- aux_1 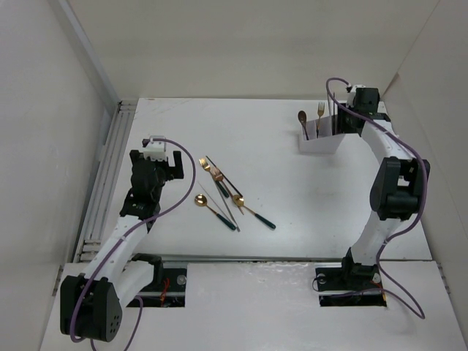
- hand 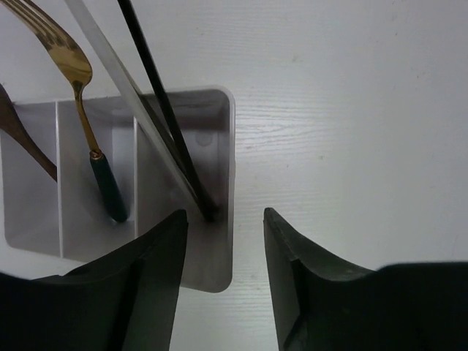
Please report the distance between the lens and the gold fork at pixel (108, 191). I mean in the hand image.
approximately 0.207 m
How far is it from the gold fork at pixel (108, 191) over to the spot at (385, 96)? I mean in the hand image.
approximately 0.257 m
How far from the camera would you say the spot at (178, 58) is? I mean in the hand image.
approximately 0.253 m
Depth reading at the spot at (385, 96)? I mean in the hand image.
approximately 0.272 m
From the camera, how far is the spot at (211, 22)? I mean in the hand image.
approximately 0.252 m
